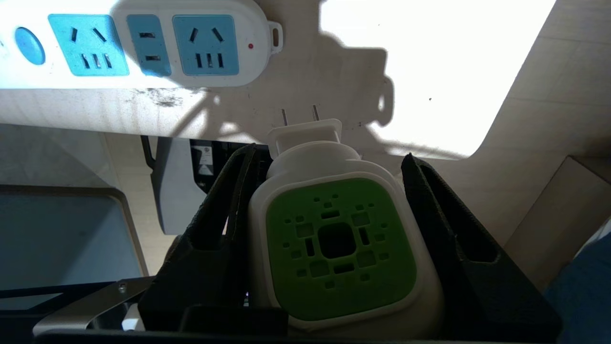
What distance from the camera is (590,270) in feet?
3.37

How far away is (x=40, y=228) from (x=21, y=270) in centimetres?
16.3

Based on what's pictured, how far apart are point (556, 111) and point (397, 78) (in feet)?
3.91

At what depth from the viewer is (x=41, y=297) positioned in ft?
1.12

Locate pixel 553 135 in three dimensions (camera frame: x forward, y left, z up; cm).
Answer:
(114.0, -92.3, 13.9)

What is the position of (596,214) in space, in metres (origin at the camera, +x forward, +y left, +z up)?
(1.093, -1.041, -0.151)

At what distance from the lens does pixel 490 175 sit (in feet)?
4.07

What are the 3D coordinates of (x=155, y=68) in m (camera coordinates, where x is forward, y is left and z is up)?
(0.185, 0.092, 0.063)

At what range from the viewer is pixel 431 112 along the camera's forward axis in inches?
9.77

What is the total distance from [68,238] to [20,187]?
1.180 ft

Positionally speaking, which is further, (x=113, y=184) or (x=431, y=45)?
(x=113, y=184)

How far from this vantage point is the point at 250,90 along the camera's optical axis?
228mm

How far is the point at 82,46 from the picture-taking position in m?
0.18

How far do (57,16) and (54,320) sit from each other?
1.003 feet

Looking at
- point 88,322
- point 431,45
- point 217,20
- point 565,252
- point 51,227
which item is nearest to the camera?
point 217,20

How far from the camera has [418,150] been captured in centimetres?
26.7

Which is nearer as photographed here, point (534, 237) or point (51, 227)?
point (51, 227)

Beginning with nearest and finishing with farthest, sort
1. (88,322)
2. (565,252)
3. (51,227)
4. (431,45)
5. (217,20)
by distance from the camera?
1. (217,20)
2. (431,45)
3. (88,322)
4. (51,227)
5. (565,252)

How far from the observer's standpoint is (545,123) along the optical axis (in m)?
1.11

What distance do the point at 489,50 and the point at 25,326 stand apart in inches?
19.75

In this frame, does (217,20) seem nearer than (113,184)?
Yes

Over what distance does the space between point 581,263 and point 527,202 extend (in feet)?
1.10

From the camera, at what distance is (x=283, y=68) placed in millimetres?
223
